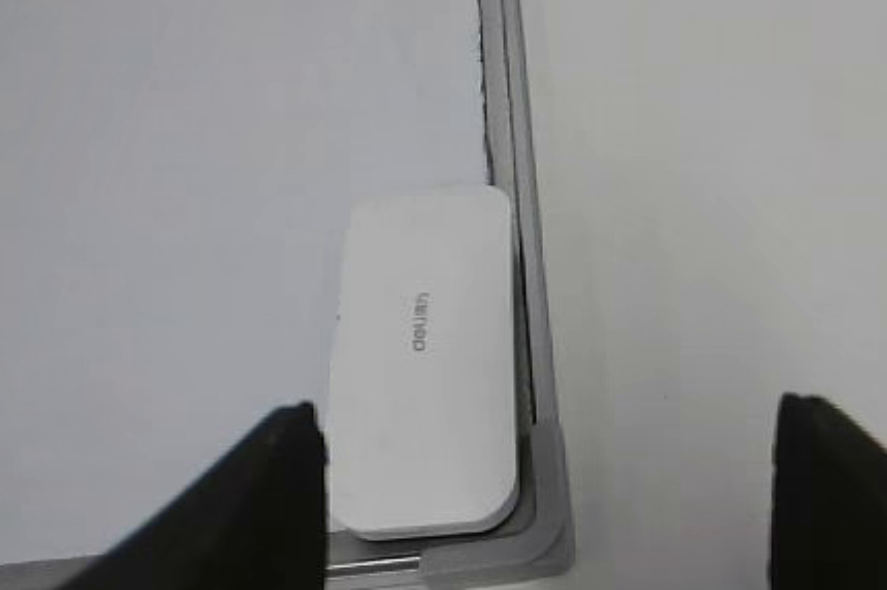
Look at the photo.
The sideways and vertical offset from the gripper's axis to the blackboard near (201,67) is 150 millimetres left and 40 millimetres down.
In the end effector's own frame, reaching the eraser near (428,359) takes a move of 34 millimetres left, 92 millimetres down and 184 millimetres forward.
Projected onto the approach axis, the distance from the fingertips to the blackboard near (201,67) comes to 363 millimetres.
